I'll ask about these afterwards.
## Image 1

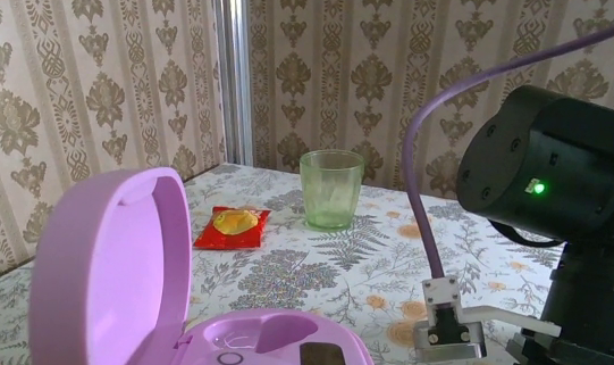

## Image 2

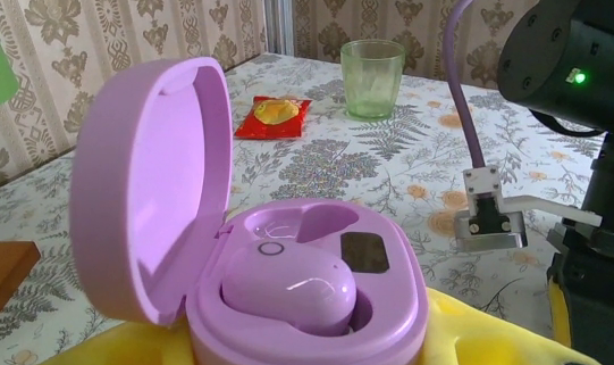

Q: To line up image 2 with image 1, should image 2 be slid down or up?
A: down
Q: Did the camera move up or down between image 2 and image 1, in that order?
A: up
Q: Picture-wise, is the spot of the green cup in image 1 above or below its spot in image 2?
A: below
